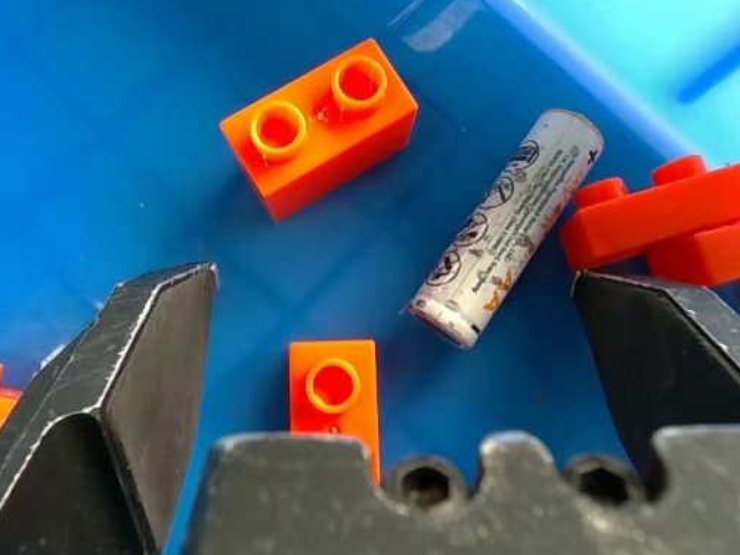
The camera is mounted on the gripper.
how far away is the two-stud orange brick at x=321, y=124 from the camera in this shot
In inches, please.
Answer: 3.9
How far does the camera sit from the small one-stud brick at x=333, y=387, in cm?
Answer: 9.9
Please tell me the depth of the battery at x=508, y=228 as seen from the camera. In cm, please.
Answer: 10.2
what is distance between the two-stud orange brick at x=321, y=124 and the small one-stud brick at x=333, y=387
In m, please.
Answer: 0.045
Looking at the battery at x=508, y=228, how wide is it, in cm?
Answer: 1.3
